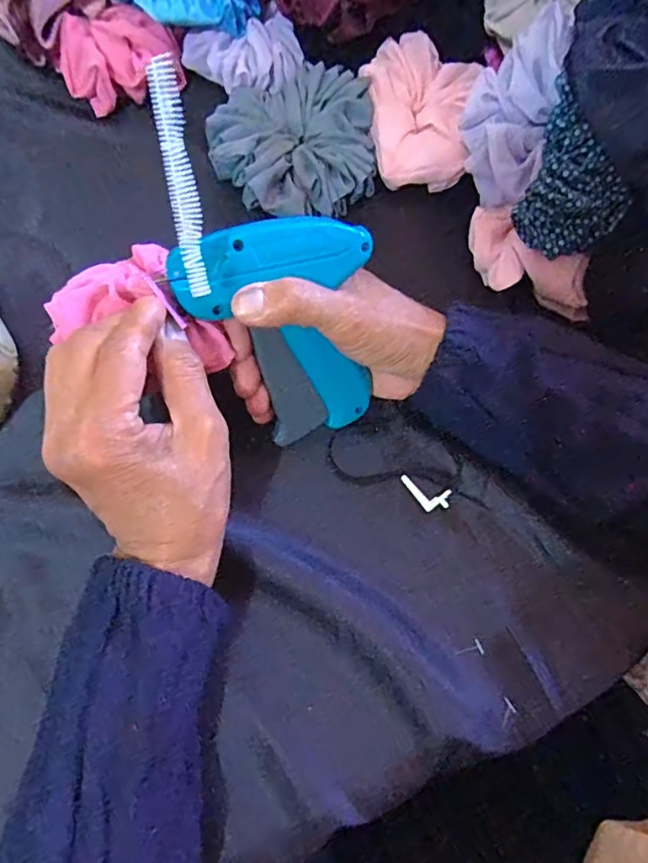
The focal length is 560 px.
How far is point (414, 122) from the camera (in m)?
0.384
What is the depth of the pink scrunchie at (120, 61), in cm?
41.9
